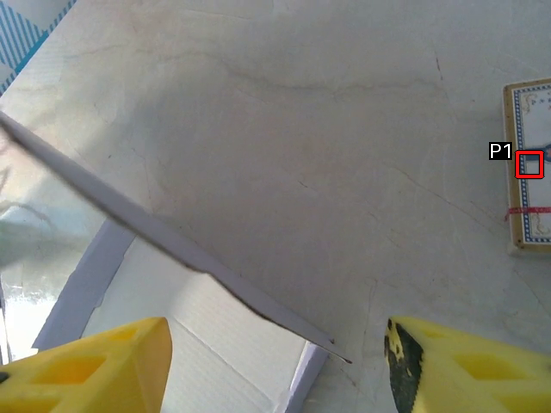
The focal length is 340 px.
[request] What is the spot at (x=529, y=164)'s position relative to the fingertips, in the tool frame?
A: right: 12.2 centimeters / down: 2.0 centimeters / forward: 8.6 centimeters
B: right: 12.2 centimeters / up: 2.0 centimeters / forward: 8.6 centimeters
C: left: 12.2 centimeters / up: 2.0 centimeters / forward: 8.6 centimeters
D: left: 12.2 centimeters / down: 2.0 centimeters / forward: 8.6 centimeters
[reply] B
